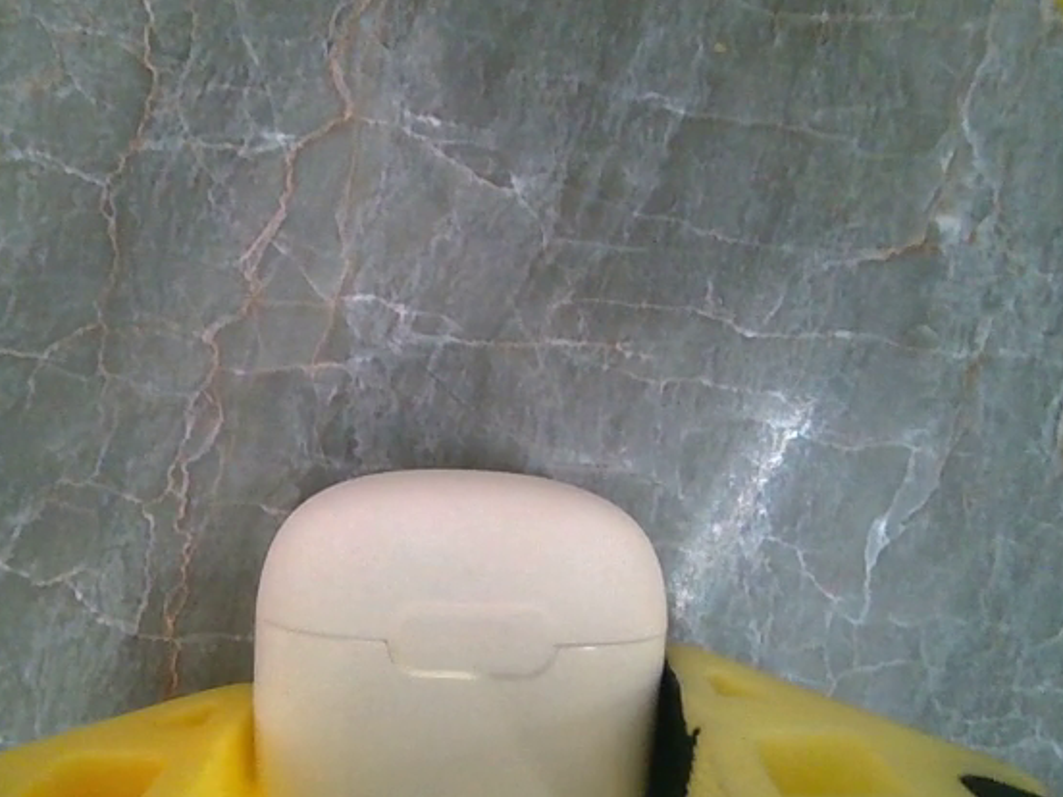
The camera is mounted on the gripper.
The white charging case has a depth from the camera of 3 in.
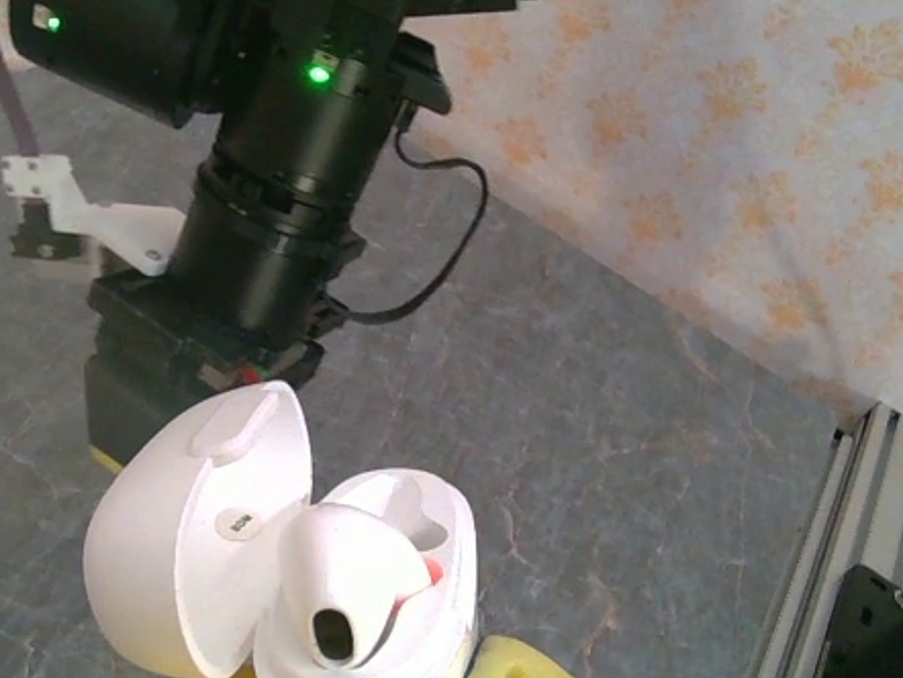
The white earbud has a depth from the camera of 3 in.
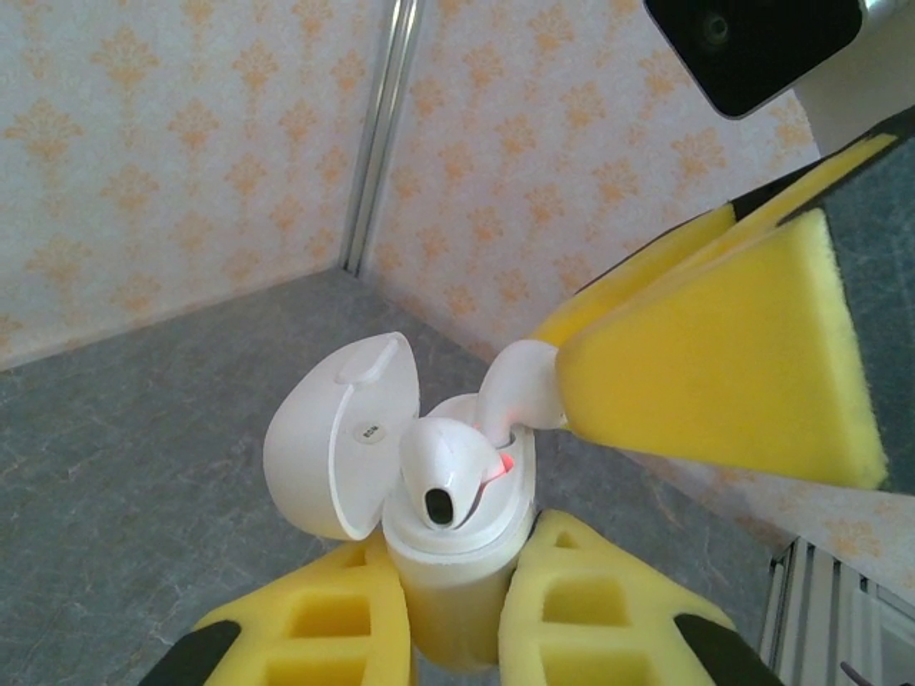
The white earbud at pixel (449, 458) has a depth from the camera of 3 in.
